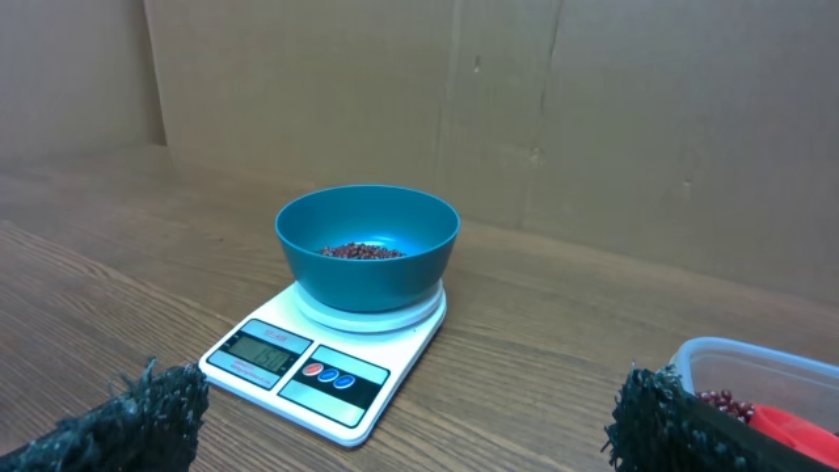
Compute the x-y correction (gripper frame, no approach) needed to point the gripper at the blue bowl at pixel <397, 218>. 0.022 meters to the left, 0.107 meters down
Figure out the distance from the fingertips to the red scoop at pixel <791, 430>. approximately 0.302 meters
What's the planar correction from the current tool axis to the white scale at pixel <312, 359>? 0.084 meters to the left, 0.160 meters down
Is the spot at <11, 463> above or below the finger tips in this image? below
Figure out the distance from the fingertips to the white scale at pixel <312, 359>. approximately 0.265 meters
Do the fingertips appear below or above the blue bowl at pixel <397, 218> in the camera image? below
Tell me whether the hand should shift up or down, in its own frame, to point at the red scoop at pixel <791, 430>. down
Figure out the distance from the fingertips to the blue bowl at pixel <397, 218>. approximately 0.375 meters
